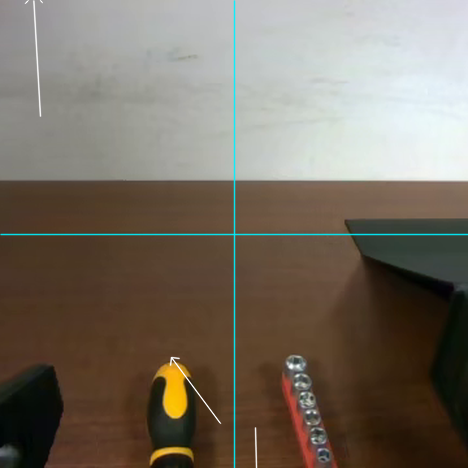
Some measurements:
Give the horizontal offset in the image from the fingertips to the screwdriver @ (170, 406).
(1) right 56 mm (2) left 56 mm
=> (2) left 56 mm
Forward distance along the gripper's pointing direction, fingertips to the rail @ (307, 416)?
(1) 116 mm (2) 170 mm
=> (1) 116 mm
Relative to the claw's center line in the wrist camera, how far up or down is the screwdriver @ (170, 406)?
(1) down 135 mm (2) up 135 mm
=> (1) down 135 mm
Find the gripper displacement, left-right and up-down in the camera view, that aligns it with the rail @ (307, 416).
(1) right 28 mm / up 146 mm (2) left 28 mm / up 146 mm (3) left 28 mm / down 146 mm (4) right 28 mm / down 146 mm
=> (4) right 28 mm / down 146 mm
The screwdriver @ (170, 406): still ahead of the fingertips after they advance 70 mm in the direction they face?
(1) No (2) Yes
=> (2) Yes
